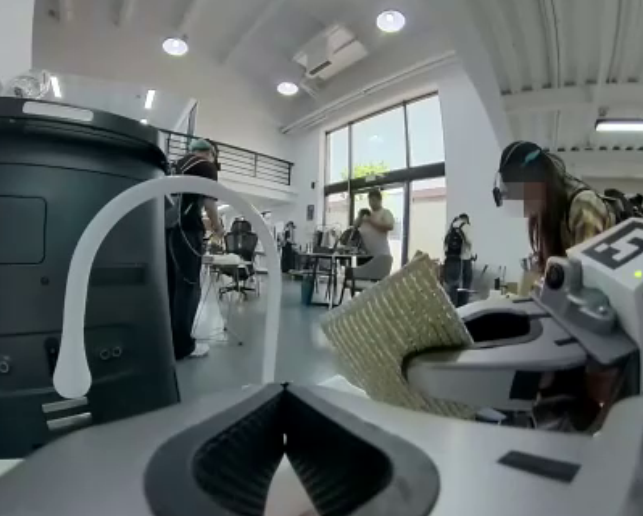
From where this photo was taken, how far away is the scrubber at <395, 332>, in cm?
Maybe 14.7 centimeters.
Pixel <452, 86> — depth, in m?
Depth: 3.673 meters.
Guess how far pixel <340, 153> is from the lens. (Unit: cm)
I'd say 631.4 centimeters.
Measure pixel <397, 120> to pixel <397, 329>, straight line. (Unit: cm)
roughly 595.5 centimeters
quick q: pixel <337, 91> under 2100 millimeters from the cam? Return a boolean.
False
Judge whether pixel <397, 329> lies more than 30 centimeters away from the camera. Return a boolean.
False
